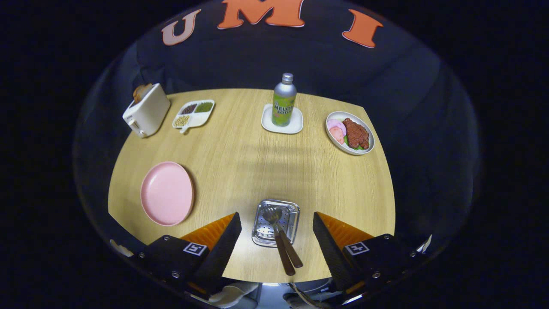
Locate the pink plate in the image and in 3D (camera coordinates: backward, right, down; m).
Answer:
[167,193], at (-0.295, -0.312, 0.107)

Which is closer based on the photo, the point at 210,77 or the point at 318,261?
the point at 318,261

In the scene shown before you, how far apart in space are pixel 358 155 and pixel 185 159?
546mm

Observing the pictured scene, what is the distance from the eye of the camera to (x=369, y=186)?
0.357m

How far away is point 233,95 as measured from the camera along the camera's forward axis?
1.696ft

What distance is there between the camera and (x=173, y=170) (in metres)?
0.325

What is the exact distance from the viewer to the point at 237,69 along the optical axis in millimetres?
520

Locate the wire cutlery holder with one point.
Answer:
(263,231)

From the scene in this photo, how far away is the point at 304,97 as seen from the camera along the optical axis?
538 millimetres

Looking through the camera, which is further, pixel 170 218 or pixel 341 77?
pixel 341 77

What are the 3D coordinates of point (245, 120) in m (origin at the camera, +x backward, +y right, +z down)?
(-0.448, -0.108, -0.152)

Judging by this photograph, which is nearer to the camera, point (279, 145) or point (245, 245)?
point (245, 245)

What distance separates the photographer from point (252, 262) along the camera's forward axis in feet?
0.791

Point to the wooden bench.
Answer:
(257,163)

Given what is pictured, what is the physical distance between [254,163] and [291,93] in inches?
9.06

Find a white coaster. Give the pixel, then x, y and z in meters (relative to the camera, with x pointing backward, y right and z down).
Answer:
(294, 126), at (-0.439, 0.054, -0.125)

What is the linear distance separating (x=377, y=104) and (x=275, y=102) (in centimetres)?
65.0

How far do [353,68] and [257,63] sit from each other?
1.437 feet

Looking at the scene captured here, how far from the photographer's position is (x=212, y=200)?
1.026ft

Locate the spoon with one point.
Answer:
(286, 242)

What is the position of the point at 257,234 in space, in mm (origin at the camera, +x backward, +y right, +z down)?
(-268, -46, 187)

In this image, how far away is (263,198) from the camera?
0.329 meters

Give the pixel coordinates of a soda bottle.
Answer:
(284, 99)
